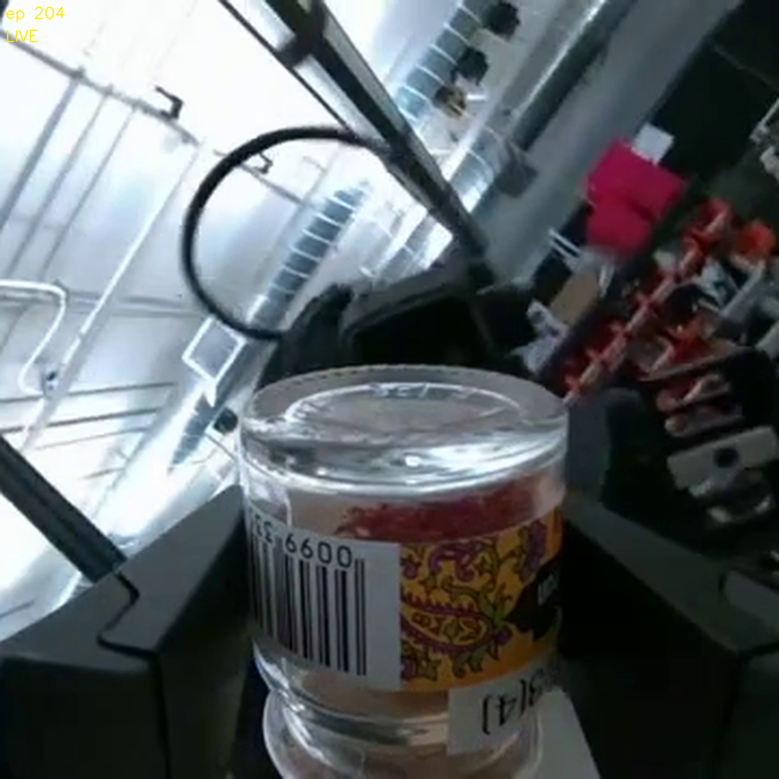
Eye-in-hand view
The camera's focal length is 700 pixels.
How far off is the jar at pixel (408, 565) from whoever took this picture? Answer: about 3.0 inches
